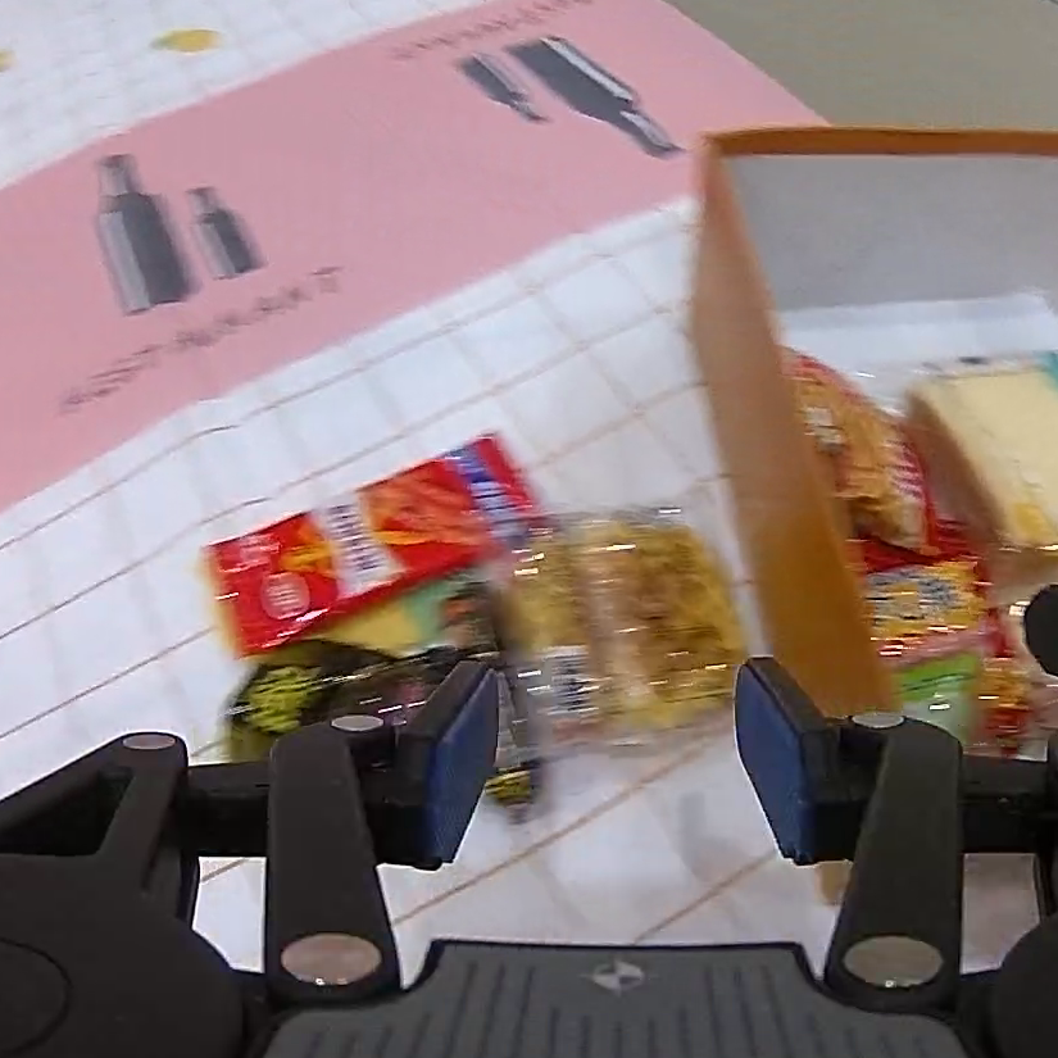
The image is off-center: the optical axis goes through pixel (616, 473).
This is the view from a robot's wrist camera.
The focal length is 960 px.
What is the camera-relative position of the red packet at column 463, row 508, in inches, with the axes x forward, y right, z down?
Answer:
15.7, -2.5, 0.9
